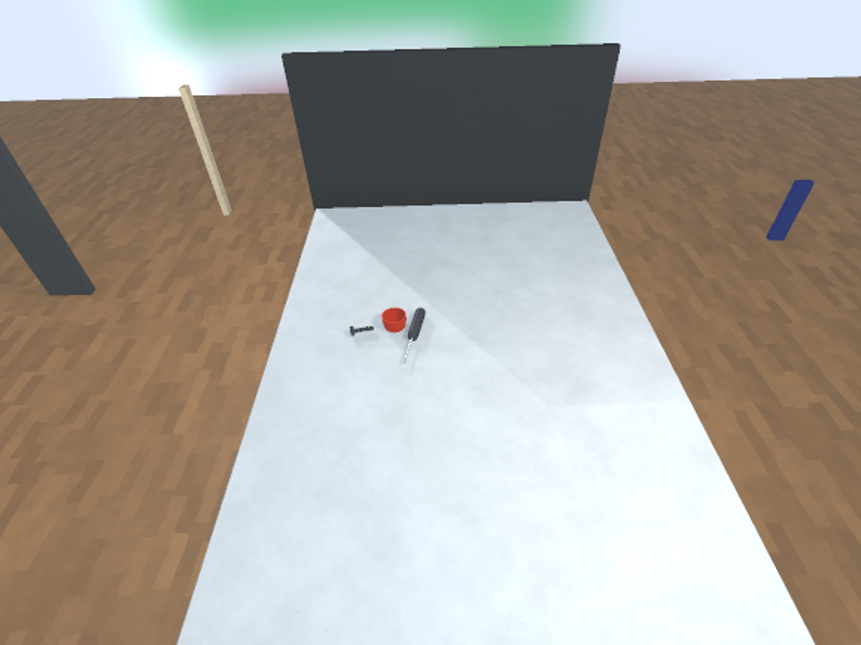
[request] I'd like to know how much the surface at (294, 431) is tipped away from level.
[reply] 0°.
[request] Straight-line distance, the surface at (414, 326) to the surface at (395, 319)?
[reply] 56 millimetres.
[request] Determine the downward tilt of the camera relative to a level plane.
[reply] 41°.
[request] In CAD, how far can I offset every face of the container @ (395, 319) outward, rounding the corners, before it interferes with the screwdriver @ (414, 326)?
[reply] 10 millimetres.
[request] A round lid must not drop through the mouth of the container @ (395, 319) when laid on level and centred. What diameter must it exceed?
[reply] 41 millimetres.
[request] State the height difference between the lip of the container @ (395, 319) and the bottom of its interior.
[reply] 21 millimetres.
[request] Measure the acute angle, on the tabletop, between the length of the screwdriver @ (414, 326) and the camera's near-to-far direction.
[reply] 13°.
